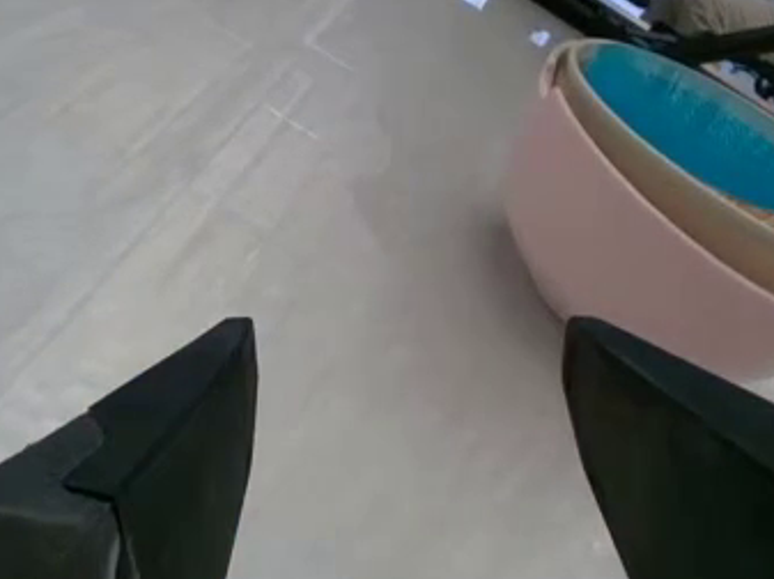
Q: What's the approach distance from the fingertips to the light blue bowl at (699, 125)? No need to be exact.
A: ~11 inches.
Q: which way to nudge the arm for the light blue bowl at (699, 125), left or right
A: Right.
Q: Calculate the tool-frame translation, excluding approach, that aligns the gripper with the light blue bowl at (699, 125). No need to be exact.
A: 7 inches right and 1 inch down.
